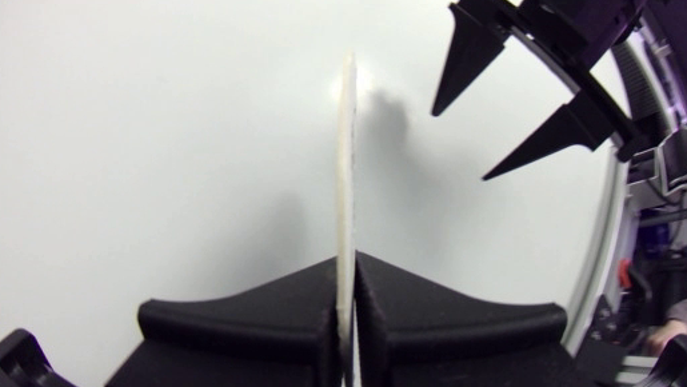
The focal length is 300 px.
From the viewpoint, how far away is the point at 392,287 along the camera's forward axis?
79 mm

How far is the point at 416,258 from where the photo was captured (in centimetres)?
22.0

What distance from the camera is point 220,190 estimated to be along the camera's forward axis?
190 mm

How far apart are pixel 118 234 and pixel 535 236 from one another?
361 mm

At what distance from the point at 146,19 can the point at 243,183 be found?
0.597ft

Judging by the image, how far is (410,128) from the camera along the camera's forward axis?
24.0cm

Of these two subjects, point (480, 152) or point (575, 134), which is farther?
point (480, 152)

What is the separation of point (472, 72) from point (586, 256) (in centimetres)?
29.5

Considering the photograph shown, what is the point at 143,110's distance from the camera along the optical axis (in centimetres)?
18.2

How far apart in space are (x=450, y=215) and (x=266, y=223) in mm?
143

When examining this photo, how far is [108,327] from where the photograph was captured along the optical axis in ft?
0.48

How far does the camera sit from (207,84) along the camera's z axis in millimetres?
200

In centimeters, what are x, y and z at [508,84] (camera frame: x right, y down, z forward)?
(18.7, -12.1, 29.1)

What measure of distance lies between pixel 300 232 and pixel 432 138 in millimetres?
134

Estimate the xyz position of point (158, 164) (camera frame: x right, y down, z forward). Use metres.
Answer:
(-0.128, -0.018, 0.180)

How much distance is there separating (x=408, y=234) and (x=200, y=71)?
20.1 centimetres

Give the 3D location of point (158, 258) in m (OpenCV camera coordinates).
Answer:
(-0.121, 0.044, 0.169)

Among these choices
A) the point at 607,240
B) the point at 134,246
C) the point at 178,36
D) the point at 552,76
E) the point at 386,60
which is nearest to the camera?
the point at 134,246

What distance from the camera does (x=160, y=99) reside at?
188 mm

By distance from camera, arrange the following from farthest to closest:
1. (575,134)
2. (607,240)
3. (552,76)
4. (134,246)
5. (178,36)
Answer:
(552,76) → (607,240) → (178,36) → (134,246) → (575,134)

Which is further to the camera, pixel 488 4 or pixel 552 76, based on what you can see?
pixel 552 76

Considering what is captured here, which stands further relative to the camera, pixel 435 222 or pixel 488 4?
pixel 435 222

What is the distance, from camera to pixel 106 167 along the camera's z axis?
0.17 metres
